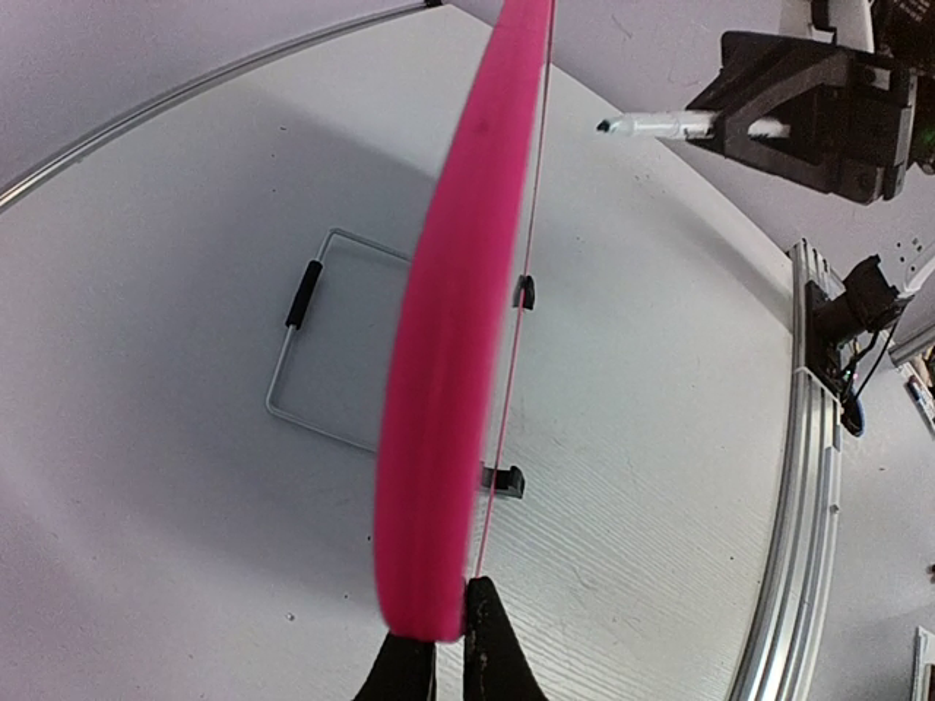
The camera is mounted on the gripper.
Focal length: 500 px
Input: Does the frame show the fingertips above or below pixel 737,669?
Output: In the frame, the fingertips are above pixel 737,669.
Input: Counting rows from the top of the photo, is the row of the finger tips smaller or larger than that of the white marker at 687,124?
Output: The row number is larger for the finger tips.
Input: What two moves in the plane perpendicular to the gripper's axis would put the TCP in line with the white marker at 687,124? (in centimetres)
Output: Aligning the claw with the white marker at 687,124 in the tool frame takes 7.8 cm to the right and 9.1 cm up.
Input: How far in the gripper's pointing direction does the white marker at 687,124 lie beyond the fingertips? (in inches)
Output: 4.0 in.
